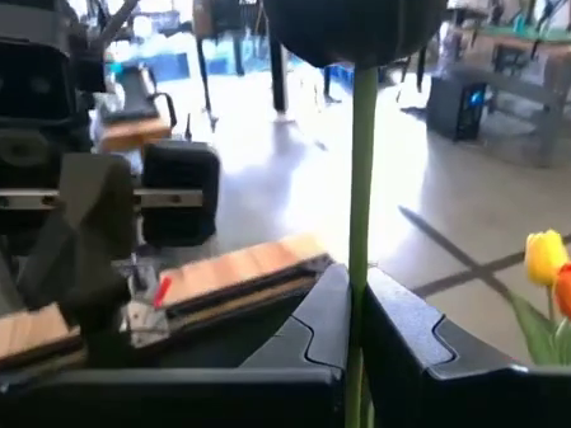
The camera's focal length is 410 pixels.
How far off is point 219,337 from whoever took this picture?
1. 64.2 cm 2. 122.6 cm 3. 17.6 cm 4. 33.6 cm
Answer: 1.
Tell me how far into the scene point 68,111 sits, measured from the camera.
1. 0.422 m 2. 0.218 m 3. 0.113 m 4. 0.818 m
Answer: 2.
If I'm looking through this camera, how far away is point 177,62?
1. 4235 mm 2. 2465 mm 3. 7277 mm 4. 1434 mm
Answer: 1.
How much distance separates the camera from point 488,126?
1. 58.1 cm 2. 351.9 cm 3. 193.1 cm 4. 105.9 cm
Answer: 2.
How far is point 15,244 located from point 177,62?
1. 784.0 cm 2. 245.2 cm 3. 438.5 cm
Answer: 3.
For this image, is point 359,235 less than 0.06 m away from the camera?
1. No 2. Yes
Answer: 1.
